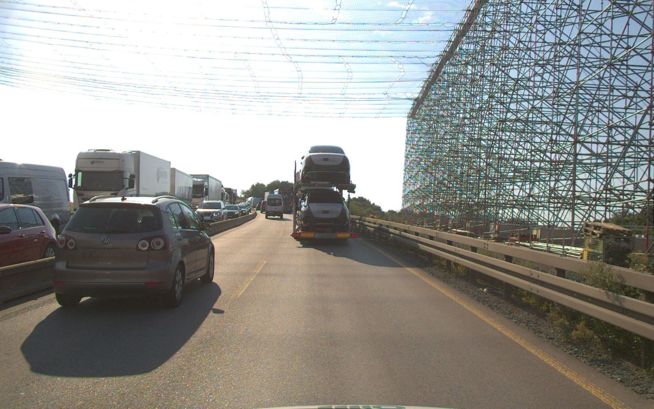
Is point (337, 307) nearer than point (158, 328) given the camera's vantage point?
No

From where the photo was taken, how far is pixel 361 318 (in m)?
7.50

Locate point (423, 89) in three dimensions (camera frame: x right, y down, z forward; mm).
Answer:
(11325, -13221, 68201)

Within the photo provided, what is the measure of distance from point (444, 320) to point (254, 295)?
3.43 m

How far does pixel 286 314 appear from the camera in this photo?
25.2 feet

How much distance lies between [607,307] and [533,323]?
1.68 metres

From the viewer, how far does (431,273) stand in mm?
12625

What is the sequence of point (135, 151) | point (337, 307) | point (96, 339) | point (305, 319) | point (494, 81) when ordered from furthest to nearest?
point (494, 81)
point (135, 151)
point (337, 307)
point (305, 319)
point (96, 339)

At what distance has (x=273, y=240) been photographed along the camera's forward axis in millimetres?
23613

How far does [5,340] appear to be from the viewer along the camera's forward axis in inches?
242

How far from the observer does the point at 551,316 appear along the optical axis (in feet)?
22.3

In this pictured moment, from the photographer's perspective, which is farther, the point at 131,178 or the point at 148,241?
the point at 131,178

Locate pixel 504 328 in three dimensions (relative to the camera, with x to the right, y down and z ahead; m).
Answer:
(2.18, 1.53, 6.94)

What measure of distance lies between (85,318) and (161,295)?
1.07 metres

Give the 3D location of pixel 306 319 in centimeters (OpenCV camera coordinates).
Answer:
(-35, 150, 732)

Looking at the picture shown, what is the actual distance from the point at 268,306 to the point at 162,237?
77.0 inches

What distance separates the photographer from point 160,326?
6.83 m

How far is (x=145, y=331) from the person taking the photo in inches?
261

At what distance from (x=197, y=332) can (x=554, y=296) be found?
174 inches

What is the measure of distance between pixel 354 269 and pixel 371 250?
219 inches

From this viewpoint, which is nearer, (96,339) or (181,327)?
(96,339)

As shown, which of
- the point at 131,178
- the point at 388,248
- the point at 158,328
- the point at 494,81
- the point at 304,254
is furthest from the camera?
the point at 494,81

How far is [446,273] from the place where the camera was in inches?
494
